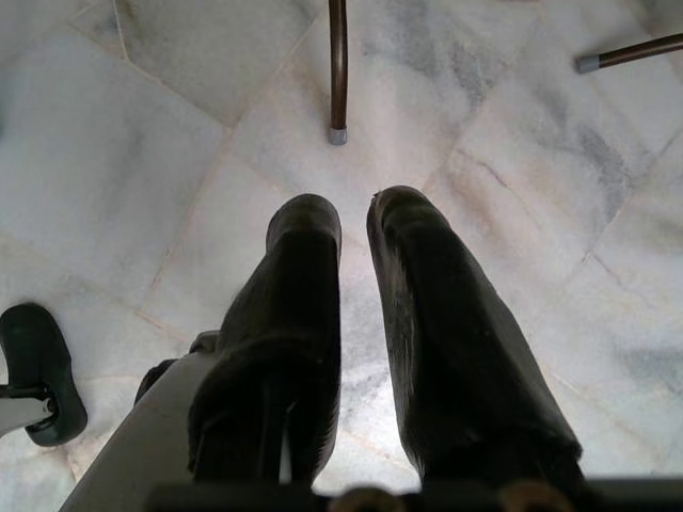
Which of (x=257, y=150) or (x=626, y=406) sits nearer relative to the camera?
(x=257, y=150)

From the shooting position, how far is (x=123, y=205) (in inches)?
23.72

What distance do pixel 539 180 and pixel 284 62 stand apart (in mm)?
438

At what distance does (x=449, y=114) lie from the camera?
0.67 m

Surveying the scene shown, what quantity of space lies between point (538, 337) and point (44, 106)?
0.81 m

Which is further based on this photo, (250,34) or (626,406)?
(626,406)

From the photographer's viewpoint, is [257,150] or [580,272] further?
[580,272]

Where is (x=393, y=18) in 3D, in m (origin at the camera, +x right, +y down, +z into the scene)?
(0.079, -0.358, 0.662)

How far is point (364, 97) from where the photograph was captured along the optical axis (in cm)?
65.1

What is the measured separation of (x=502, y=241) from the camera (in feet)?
2.26

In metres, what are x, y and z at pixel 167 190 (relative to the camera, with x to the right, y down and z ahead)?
(-0.246, -0.087, 0.610)

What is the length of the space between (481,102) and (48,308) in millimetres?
699

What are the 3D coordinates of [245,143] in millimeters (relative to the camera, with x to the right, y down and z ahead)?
(-138, -156, 625)

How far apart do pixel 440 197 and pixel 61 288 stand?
0.56 m

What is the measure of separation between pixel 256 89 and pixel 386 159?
0.710 feet

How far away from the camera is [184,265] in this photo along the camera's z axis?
0.61 metres

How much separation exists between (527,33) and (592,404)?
622mm

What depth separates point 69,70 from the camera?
1.967 feet

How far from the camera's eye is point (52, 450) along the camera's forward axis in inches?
23.86

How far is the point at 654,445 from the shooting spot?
748mm

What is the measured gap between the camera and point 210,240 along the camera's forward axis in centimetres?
61.6
